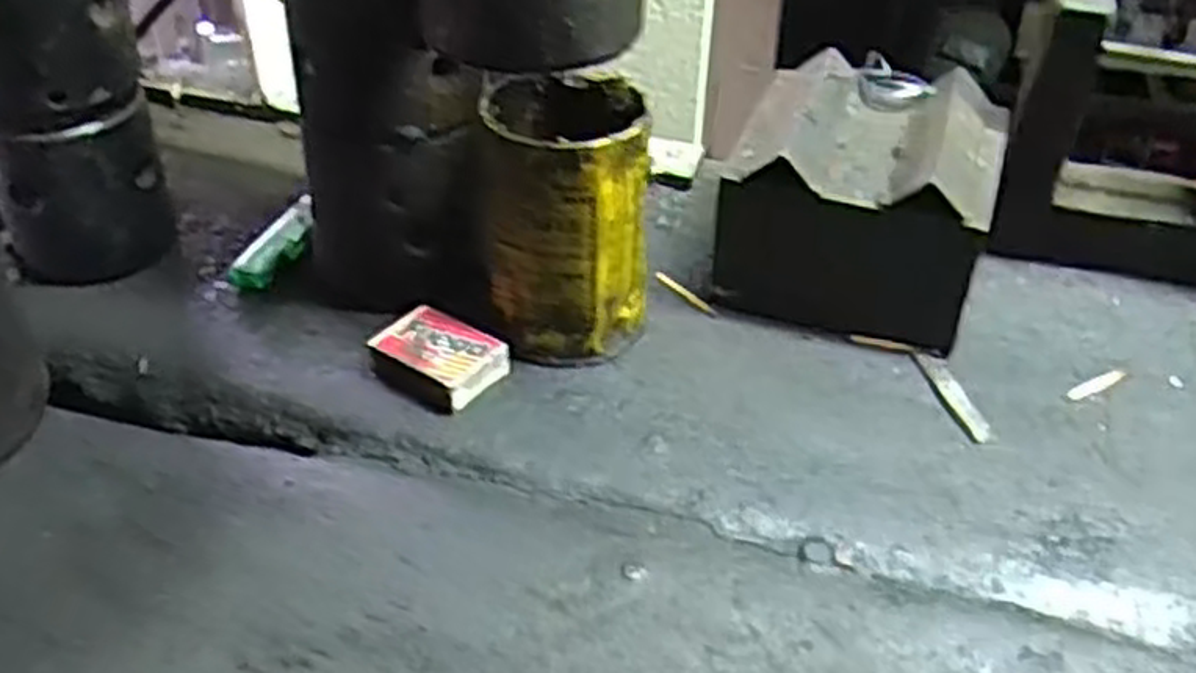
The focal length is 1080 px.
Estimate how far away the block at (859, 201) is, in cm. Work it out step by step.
Opposite edges: (882, 69), (830, 331)
Physical span ≈ 13.2 cm
Apparent span = √((882 - 830)² + (331 - 69)²) = 267 px
Distance = focal length · physical span / apparent span = 1080 · 13.2 / 267 = 53.4 cm
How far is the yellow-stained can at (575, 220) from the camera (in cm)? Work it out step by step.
Opposite edges: (564, 75), (564, 364)
Physical span ≈ 13.1 cm
Apparent span = 364 - 75 = 289 px
Distance = focal length · physical span / apparent span = 1080 · 13.1 / 289 = 49.0 cm
